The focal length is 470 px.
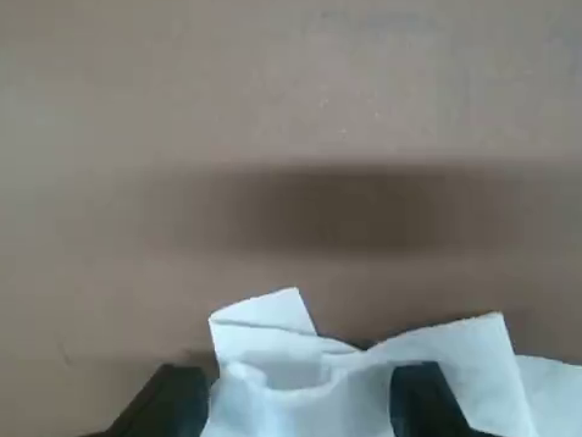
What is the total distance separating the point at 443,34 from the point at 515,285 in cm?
8.4

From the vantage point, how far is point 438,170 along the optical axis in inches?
5.86

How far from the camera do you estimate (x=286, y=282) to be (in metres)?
0.164

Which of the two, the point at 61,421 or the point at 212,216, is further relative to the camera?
the point at 61,421

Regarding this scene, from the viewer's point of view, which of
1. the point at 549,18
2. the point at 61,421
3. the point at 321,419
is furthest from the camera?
the point at 61,421

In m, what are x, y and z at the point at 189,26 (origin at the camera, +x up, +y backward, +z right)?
(0.062, -0.158, -0.033)

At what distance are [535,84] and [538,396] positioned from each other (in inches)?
4.05

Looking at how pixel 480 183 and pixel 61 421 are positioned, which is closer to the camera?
pixel 480 183

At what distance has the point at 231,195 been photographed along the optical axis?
6.43 inches

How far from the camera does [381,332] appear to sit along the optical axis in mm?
160

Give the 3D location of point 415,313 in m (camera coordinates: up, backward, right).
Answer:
(-0.032, -0.157, 0.042)

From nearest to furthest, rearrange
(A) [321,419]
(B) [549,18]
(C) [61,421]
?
(B) [549,18] → (A) [321,419] → (C) [61,421]

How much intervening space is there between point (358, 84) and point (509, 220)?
0.215 feet

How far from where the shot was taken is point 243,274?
6.56 inches

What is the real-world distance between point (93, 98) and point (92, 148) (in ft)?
0.056

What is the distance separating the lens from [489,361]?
0.151 meters

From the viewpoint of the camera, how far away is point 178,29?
0.158m

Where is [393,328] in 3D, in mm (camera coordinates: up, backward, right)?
(-38, -159, 35)

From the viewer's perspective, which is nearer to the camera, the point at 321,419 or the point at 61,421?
the point at 321,419

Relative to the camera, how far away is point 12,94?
0.568ft

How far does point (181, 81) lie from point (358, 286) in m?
0.091

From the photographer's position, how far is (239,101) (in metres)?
0.158

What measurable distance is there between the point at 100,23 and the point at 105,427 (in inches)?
5.86
